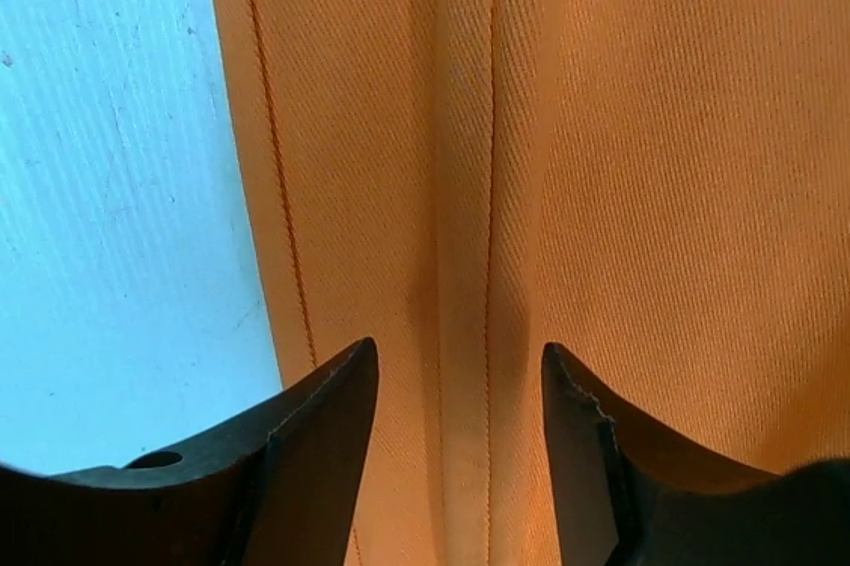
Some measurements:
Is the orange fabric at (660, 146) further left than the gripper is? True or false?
false

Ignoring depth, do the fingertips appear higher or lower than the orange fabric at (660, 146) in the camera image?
lower

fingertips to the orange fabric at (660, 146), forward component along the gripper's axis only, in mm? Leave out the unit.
43

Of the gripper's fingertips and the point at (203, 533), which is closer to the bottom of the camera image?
the point at (203, 533)

